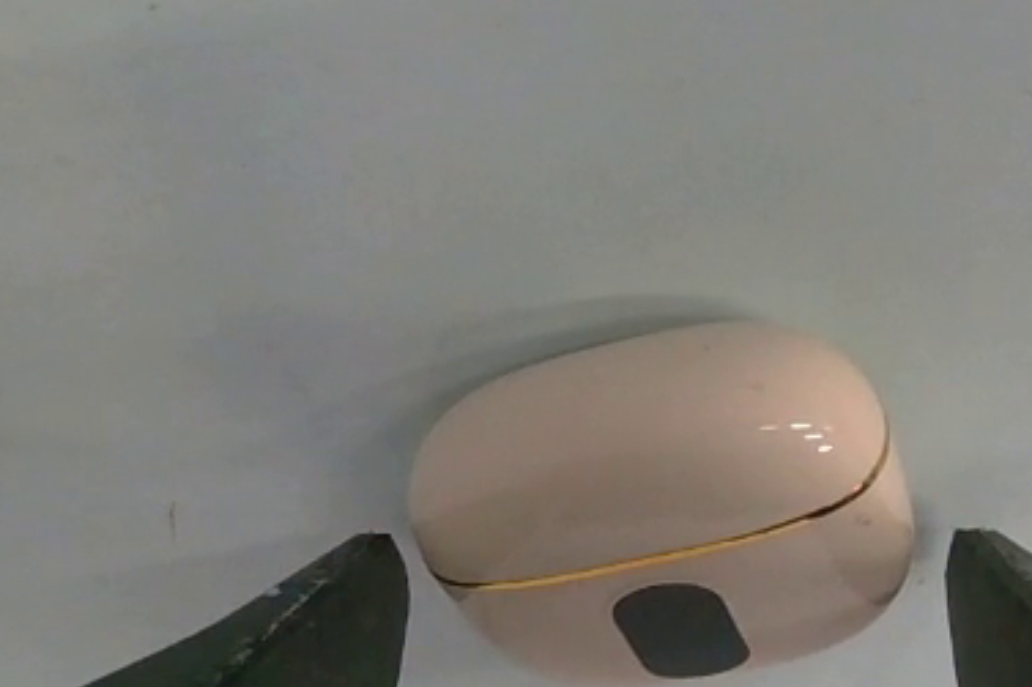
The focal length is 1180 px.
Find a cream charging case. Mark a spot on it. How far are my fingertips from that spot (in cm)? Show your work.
Where the fingertips would meet: at (672, 558), depth ≈ 14.9 cm
Cream charging case: at (663, 529), depth ≈ 12.5 cm
Ahead = object depth − fingertip depth = 12.5 − 14.9 = -2.4 cm
Right of the fingertips ≈ -0.1 cm
Down from the fingertips ≈ -0.6 cm
Straight-line distance = √(ahead² + right² + down²) = √((-2.4)² + (-0.1)² + (-0.6)²) = 2.5 cm
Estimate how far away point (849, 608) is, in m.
0.135
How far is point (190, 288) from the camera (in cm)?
12.7
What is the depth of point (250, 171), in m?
0.117
